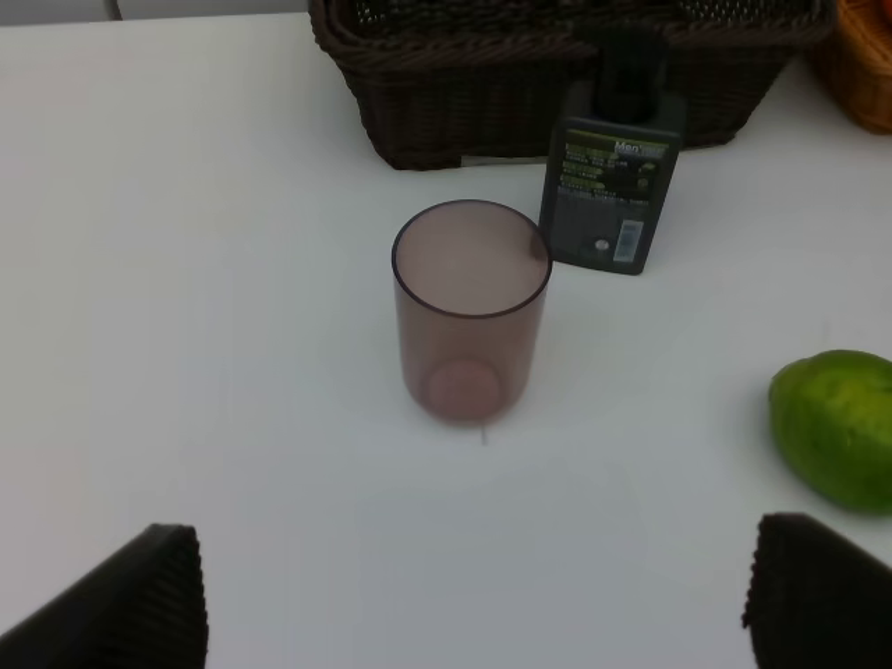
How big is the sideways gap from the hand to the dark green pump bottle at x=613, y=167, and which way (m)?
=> right 0.079 metres
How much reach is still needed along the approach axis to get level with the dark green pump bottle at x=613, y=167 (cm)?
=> 32.1 centimetres
